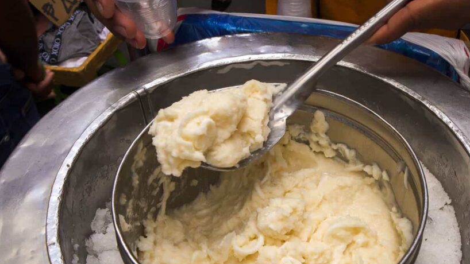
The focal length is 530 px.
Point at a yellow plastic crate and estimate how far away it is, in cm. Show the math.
Pixel: (87, 65)
Endpoints: (57, 84), (120, 41)
Apparent size = sqrt((120 - 57)^2 + (84 - 41)^2) = 76 px
Real size: about 14.7 cm
Distance = focal length * real size / apparent size = 530 * 14.7 / 76 = 102.5 cm
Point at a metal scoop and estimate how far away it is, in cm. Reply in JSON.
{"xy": [311, 79], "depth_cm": 51.8}
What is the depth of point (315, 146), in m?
0.595
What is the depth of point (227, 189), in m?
0.580
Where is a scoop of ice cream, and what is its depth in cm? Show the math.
Pixel: (212, 127)
Endpoints: (156, 149), (271, 104)
Apparent size = sqrt((271 - 156)^2 + (149 - 104)^2) = 123 px
Real size: about 11.0 cm
Distance = focal length * real size / apparent size = 530 * 11.0 / 123 = 47.4 cm
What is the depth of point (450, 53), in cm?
62.7
